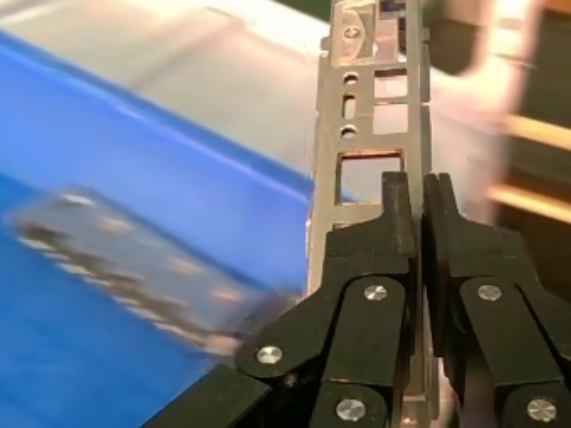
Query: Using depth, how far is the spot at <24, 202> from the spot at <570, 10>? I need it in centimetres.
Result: 143.8 cm
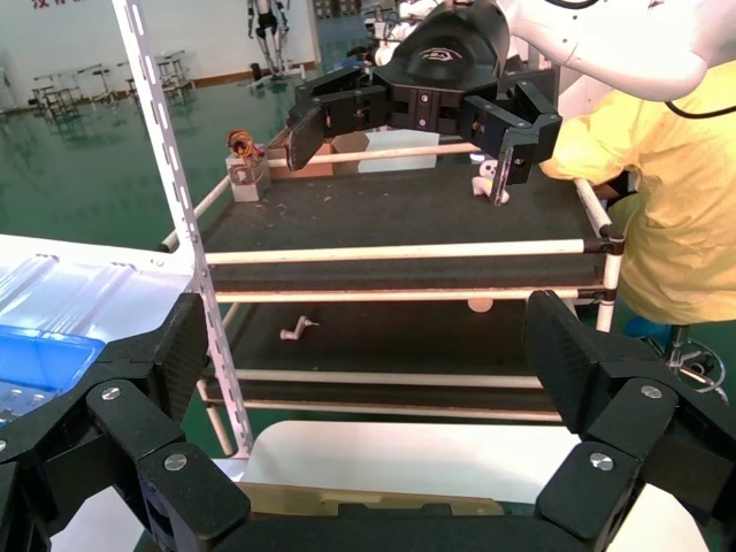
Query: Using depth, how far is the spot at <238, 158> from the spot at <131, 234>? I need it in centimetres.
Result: 223.5 cm
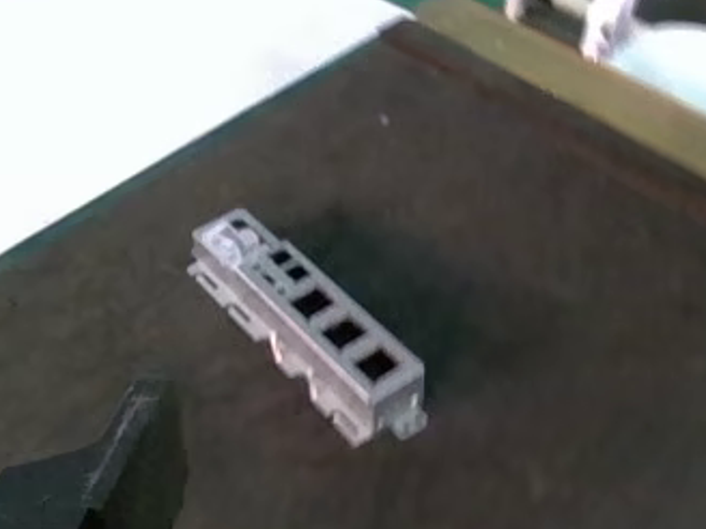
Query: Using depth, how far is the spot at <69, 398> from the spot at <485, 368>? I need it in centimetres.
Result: 16.5 cm
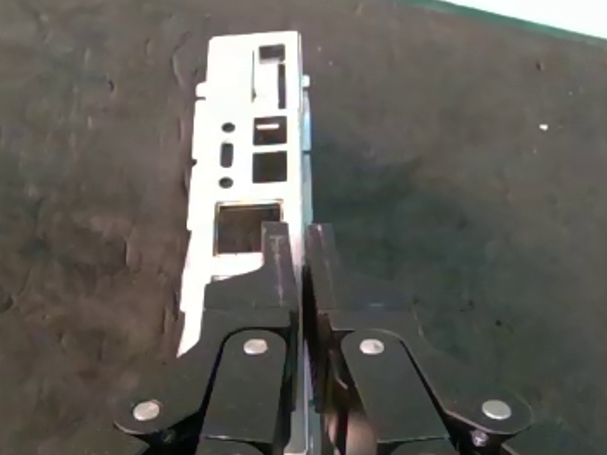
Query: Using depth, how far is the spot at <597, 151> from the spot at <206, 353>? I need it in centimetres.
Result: 21.9 cm
